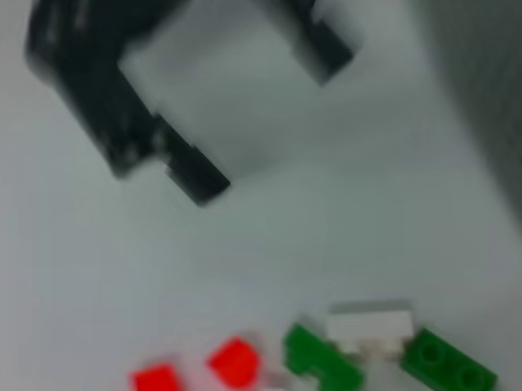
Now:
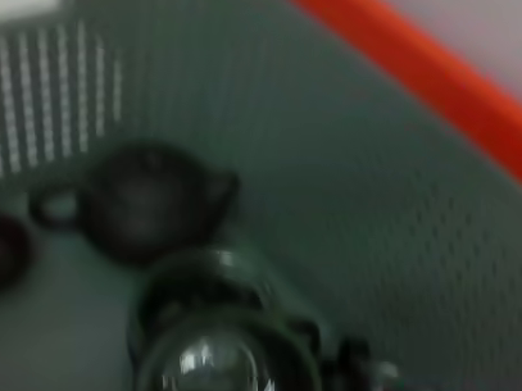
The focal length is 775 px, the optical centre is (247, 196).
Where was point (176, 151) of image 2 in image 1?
out of view
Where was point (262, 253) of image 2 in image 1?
out of view
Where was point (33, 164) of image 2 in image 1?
out of view
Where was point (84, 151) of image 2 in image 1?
out of view
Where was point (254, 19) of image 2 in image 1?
out of view
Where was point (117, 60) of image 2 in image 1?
out of view
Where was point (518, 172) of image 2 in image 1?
out of view
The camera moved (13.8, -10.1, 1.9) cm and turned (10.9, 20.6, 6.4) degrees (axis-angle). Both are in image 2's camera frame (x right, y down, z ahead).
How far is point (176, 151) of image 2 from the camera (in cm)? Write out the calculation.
In image 1: out of view, so can't triangulate
Depth: about 43.6 cm
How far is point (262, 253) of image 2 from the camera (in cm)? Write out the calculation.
In image 1: out of view, so can't triangulate
Depth: about 45.8 cm
